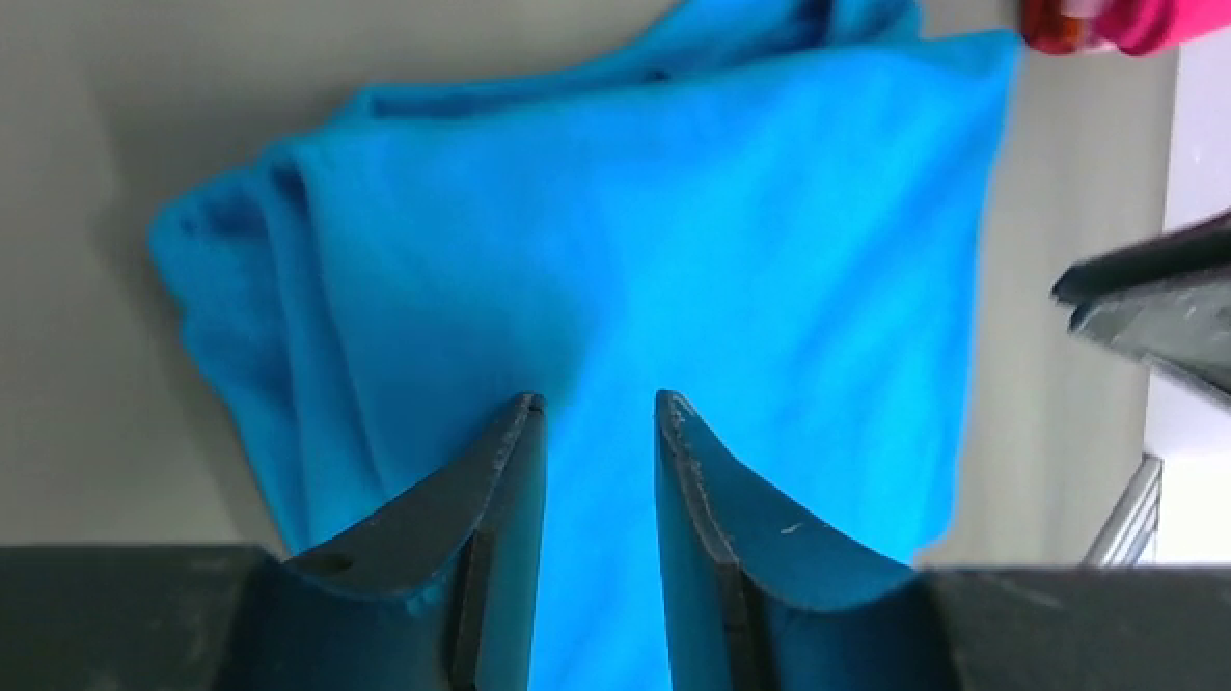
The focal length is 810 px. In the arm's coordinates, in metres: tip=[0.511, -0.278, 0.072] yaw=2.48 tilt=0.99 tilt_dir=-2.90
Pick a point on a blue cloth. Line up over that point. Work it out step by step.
Blue cloth: at (727, 212)
Where the gripper would land: (460, 372)
Offset right in the picture ≈ 0.053 m
Offset up in the picture ≈ 0.035 m
Picture right, in the arm's axes = (cos(yaw), sin(yaw)) = (cos(2.48), sin(2.48)) = (-0.789, 0.614)
Picture up, in the arm's axes = (-sin(yaw), cos(yaw)) = (-0.614, -0.789)
Move = offset right × picture right + offset up × picture up = 0.053 × (-0.789, 0.614) + 0.035 × (-0.614, -0.789) = (-0.063, 0.005) m
Target = tip + move = (0.511, -0.278) + (-0.063, 0.005) = (0.448, -0.273) m
Distance to move = √((-0.063)² + 0.005²) = 0.063 m
Lined up before the move (within 0.02 m)? 0.063 ≥ 0.02, so no
